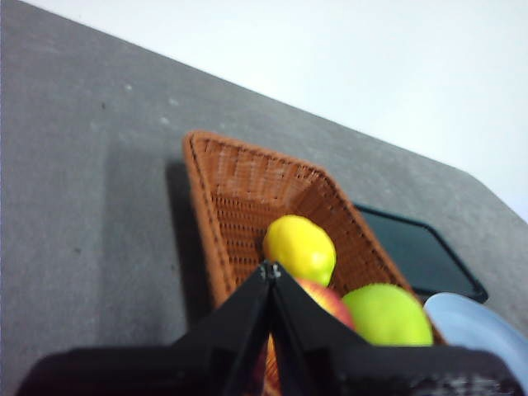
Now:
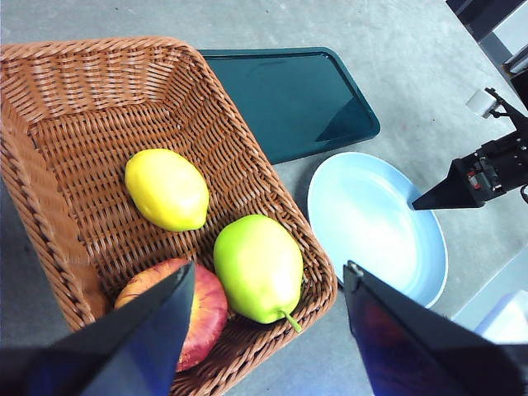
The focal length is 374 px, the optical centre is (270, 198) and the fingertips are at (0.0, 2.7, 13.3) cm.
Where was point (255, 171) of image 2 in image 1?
[376, 262]
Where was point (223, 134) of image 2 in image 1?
[347, 232]
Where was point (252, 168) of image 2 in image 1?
[372, 259]
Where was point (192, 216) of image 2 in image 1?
[320, 270]
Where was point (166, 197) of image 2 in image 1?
[303, 245]
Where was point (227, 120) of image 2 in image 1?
[351, 221]
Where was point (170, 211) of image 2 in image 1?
[303, 258]
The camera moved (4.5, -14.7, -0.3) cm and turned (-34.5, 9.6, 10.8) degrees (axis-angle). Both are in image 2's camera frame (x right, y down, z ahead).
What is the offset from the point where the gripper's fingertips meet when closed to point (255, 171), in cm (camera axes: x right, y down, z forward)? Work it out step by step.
In image 1: (376, 262)
Lens distortion: small
With the camera's turn undone = (376, 262) rotated by (34.5, -9.6, -10.8) degrees = (304, 11)
Disparity in y = 11 - 171 = -160 px
Pixels from centre = 11 - 198 = -187 px
Depth = (focal length * move down - pixels from centre * move ahead) / disparity = (374 * (-14.7) - (-187) * (-0.3)) / (-160) = (-5497.8 - 56.1) / (-160) = -5553.9 / (-160) = 34.7 cm
Right of the camera = (x - centre x) * depth / focal length = (255 - 270) * 34.7 / 374 = -1.4 cm
Down from the camera = (y - centre y) * depth / focal length = (171 - 198) * 34.7 / 374 = -2.5 cm
From the fingertips = (right, down, depth) - fingertips = (-1.4, -2.5, 34.7) - (0.0, 2.7, 13.3) = (-1.4, -5.2, 21.4) cm
If I closed now, would that point be between the fingertips? no
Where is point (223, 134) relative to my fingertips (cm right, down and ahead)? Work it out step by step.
In image 1: (347, 232)
Lens distortion: small
With the camera's turn undone = (347, 232) rotated by (34.5, -9.6, -10.8) degrees = (270, -21)
Disparity in y = -21 - 134 = -155 px
Pixels from centre = -21 - 198 = -219 px
Depth = (focal length * move down - pixels from centre * move ahead) / disparity = (374 * (-14.7) - (-219) * (-0.3)) / (-155) = (-5497.8 - 65.7) / (-155) = -5563.5 / (-155) = 35.9 cm
Right of the camera = (x - centre x) * depth / focal length = (223 - 270) * 35.9 / 374 = -4.5 cm
Down from the camera = (y - centre y) * depth / focal length = (134 - 198) * 35.9 / 374 = -6.1 cm
From the fingertips = (right, down, depth) - fingertips = (-4.5, -6.1, 35.9) - (0.0, 2.7, 13.3) = (-4.5, -8.8, 22.6) cm
If I closed now, would that point be between the fingertips? no
